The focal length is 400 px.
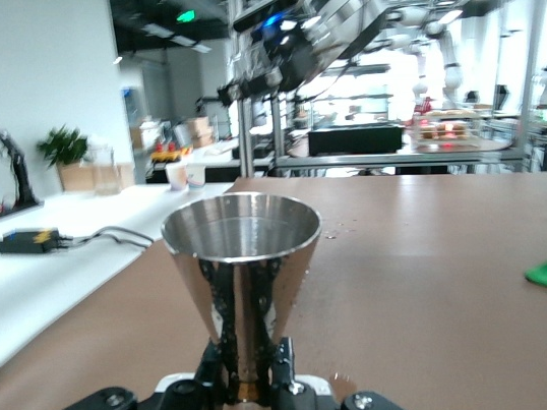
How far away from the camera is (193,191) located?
53.59 inches

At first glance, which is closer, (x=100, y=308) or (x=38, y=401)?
(x=38, y=401)

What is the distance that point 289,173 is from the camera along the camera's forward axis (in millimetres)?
2098

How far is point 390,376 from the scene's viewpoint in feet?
1.222

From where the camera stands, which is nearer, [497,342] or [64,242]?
[497,342]

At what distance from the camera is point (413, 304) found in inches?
19.86

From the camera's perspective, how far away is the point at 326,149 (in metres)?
2.016

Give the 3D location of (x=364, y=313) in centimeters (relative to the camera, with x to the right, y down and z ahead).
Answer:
(11.5, 13.7, 48.9)

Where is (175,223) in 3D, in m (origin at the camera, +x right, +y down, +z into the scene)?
(-0.031, 0.006, 0.126)

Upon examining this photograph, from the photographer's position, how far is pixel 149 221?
1018 mm

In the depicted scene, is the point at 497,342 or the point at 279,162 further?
the point at 279,162

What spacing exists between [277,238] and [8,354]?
47.0 cm

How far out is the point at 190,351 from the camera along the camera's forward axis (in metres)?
0.431

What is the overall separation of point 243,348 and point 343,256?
1.893 ft

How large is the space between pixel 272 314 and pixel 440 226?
77.9 centimetres

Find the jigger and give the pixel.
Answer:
[241,250]

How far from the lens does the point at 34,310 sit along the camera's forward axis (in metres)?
0.564

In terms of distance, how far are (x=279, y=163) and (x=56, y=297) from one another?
4.948 feet
